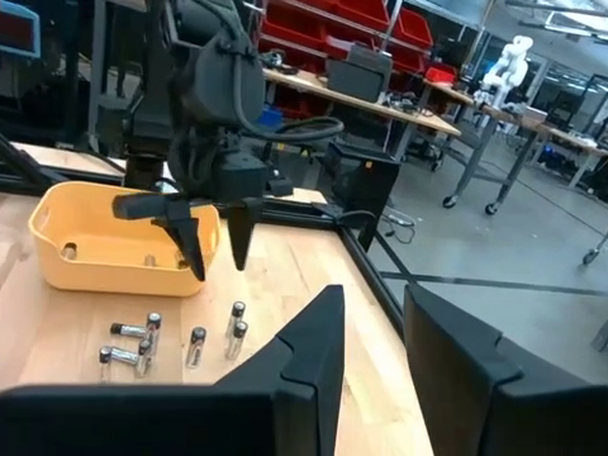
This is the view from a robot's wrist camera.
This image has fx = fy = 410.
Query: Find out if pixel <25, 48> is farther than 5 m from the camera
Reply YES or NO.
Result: NO
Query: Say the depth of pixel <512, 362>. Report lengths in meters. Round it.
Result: approximately 0.06 m
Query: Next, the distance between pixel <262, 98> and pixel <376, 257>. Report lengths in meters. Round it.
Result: approximately 2.30 m
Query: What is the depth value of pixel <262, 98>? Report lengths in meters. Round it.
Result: approximately 0.35 m
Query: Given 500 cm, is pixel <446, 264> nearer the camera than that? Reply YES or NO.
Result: YES
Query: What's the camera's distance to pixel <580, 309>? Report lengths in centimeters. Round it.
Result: approximately 272 cm
